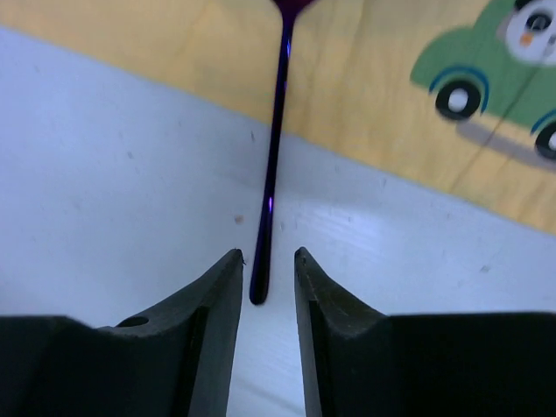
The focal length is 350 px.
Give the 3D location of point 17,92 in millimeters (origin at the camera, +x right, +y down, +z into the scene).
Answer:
(-147, -65, 194)

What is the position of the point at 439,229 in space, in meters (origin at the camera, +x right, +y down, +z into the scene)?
(0.079, 0.010, 0.169)

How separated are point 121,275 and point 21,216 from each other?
79mm

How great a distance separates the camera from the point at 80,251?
23.3cm

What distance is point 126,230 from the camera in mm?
216

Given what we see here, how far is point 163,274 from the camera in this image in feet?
0.732

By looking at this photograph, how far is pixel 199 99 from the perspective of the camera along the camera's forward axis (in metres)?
0.171

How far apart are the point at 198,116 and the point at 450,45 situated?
0.385 ft

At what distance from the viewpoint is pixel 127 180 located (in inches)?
7.90

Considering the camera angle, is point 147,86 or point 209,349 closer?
point 209,349

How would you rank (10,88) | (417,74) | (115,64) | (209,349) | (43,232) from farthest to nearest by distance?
(43,232) > (10,88) > (115,64) > (417,74) > (209,349)

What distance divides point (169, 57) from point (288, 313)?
0.156 metres

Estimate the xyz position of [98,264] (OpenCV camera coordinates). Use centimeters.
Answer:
(-12.1, 3.8, 23.3)

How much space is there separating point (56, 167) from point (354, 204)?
178 millimetres

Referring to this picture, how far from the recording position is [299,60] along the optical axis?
0.501 feet

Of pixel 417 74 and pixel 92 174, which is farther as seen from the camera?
pixel 92 174

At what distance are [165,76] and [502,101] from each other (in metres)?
0.152

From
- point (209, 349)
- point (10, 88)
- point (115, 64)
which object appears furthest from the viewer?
point (10, 88)

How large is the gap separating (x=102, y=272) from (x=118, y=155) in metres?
0.089

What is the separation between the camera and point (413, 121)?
15.2 cm

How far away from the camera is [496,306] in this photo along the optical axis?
17.8 centimetres

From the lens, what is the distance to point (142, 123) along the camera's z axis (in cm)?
18.4

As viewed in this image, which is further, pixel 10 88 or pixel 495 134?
pixel 10 88
